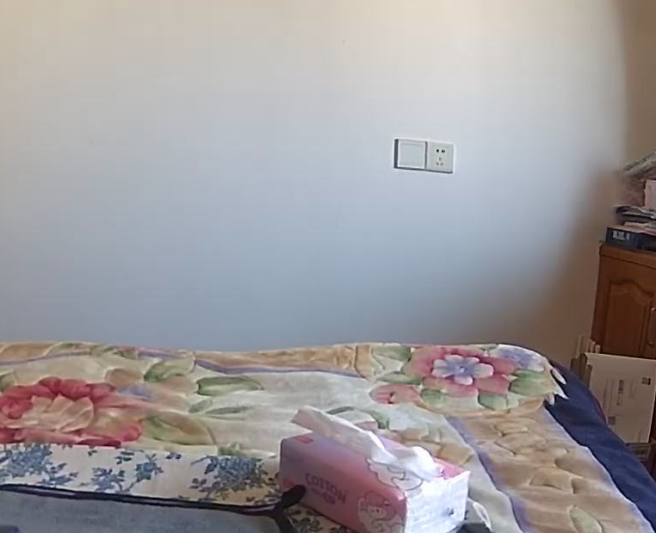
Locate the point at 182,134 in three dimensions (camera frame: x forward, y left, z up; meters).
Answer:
(1.768, 0.404, 0.384)

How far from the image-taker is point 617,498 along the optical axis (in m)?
0.641

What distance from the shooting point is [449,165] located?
1836 millimetres

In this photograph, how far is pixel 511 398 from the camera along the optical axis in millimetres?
964

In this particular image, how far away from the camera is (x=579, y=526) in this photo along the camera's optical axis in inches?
22.61

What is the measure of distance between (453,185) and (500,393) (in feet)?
3.185

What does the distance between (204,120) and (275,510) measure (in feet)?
4.694

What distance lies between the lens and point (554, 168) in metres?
1.855

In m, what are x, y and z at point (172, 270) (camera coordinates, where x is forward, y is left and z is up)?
(1.805, 0.445, -0.007)

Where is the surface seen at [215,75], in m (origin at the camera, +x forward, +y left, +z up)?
(1.759, 0.305, 0.555)

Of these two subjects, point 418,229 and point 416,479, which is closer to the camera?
point 416,479

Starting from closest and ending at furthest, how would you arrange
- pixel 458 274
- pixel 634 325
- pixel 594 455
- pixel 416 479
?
pixel 416 479
pixel 594 455
pixel 634 325
pixel 458 274

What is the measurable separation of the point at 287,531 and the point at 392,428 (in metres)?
0.361

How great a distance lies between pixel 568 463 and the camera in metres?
0.725

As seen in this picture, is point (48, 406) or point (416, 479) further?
point (48, 406)

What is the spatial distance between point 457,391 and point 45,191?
135.4 centimetres

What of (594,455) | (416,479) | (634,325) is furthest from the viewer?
(634,325)

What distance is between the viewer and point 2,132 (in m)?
1.716

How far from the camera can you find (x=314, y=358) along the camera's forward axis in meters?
1.061

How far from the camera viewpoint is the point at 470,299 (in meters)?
1.878

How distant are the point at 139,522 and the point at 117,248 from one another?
1.407 metres

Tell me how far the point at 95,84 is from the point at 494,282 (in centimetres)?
130.6
